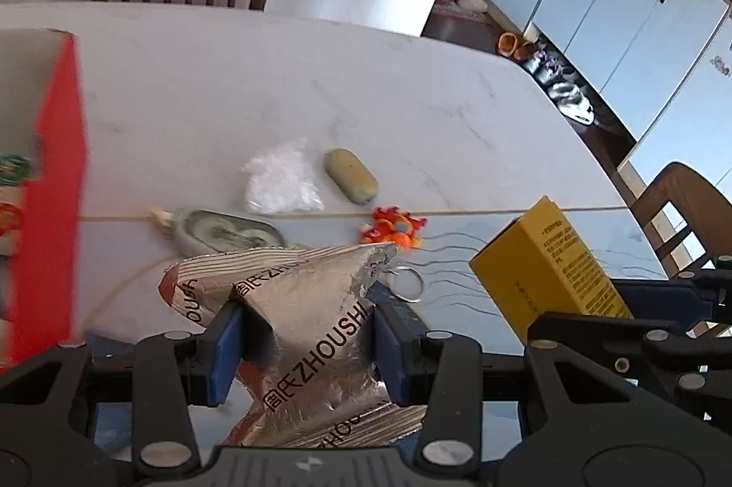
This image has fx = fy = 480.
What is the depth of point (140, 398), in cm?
7.7
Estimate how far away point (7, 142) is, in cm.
30.5
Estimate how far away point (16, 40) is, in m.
0.250
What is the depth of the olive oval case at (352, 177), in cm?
39.1
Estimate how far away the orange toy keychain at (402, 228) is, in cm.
35.5
